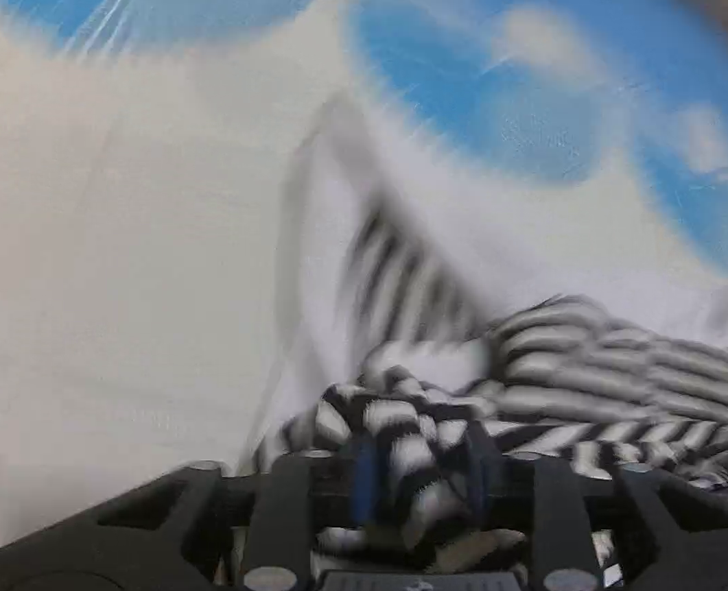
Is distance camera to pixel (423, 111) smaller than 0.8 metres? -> yes
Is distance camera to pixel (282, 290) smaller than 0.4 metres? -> yes
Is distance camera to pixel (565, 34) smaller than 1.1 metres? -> yes
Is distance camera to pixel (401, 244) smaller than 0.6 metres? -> yes
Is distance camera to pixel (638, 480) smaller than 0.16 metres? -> yes
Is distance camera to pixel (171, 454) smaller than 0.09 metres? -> no
